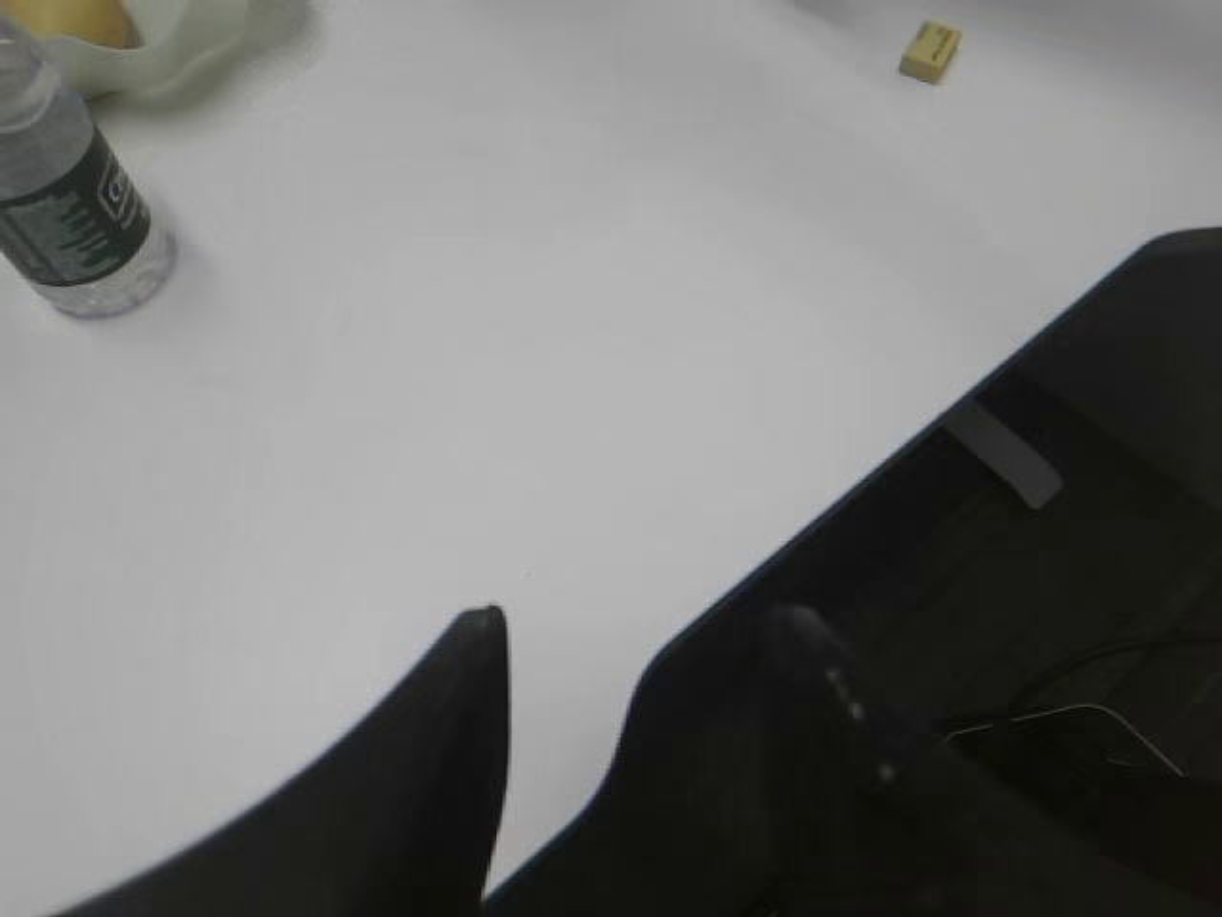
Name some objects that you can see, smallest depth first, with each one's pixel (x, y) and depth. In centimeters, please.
1. clear plastic water bottle: [73, 222], 37.1 cm
2. white bowl: [174, 33], 46.1 cm
3. small yellow block: [932, 50], 48.3 cm

